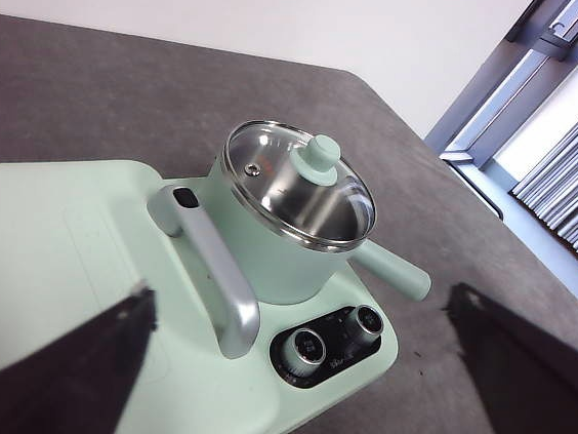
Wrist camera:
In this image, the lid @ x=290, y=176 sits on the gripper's left.
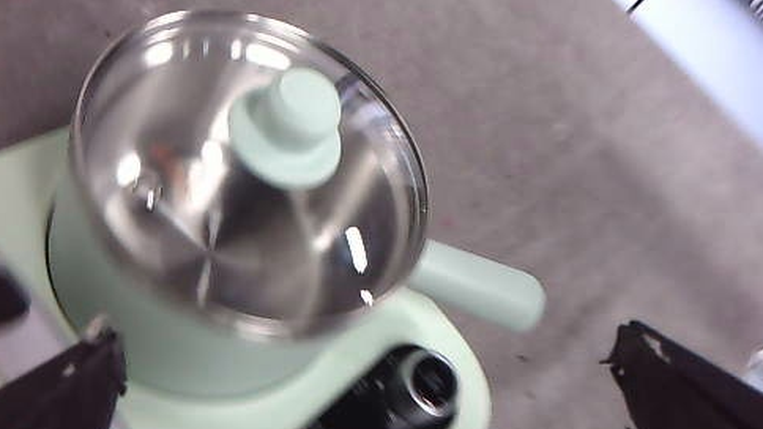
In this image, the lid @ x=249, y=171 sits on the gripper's left.
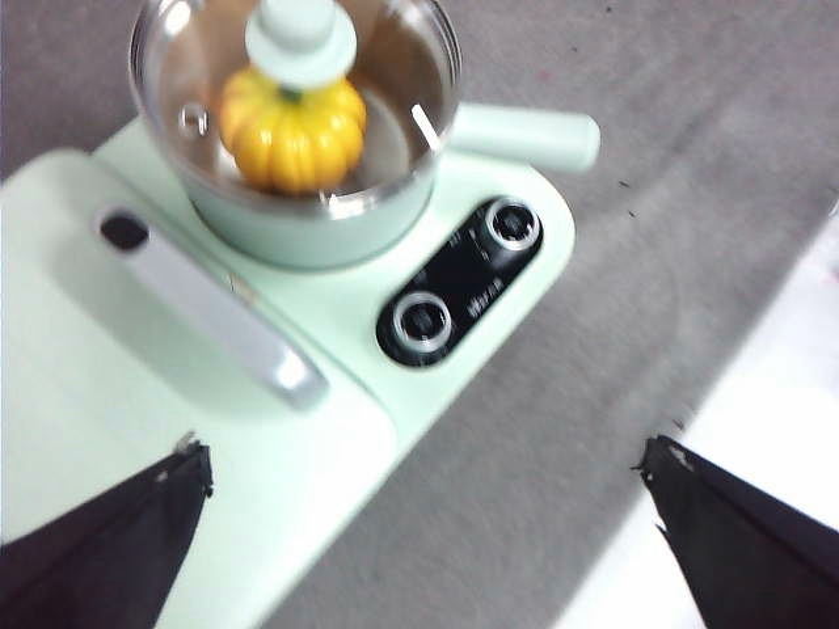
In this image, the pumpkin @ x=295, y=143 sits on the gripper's left.
